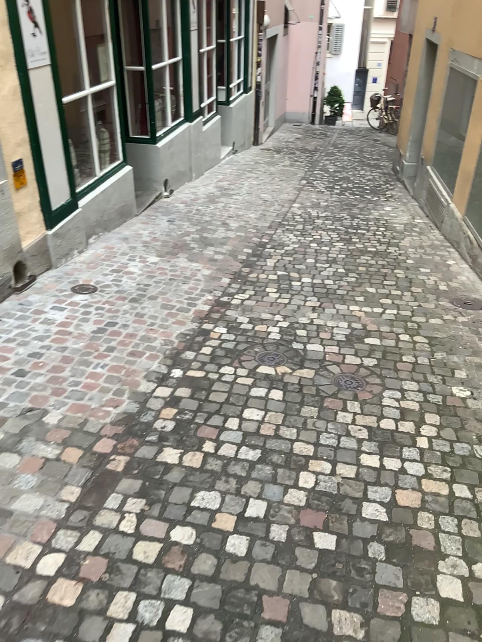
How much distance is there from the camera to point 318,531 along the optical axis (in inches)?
78.7

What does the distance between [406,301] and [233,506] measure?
97.5 inches

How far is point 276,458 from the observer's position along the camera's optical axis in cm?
237

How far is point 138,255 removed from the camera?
4660mm

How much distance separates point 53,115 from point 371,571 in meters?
3.59

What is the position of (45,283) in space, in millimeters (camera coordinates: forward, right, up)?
(3951, -1441, 227)

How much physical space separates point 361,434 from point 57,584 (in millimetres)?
1459

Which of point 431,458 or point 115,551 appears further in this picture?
point 431,458

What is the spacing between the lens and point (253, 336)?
3.45 metres

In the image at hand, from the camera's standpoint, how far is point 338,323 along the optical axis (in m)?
3.66

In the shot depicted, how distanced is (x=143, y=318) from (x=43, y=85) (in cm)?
178

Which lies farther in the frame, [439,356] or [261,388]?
[439,356]

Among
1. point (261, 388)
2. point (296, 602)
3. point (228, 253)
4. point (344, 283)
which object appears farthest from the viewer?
point (228, 253)

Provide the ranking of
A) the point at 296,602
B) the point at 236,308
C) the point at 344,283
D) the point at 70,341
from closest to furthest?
the point at 296,602 < the point at 70,341 < the point at 236,308 < the point at 344,283

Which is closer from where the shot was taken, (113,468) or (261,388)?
(113,468)

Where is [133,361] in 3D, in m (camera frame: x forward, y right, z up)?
(3.08, -0.62, -0.27)

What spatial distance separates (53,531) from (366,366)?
1920 millimetres

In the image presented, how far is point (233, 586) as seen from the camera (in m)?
1.78

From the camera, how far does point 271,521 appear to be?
2.04m

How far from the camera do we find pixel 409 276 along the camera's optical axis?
453 cm

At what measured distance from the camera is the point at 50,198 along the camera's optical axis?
3.94 m

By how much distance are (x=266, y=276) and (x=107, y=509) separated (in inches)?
107

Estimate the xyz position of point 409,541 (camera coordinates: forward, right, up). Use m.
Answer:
(1.97, 0.63, -0.84)
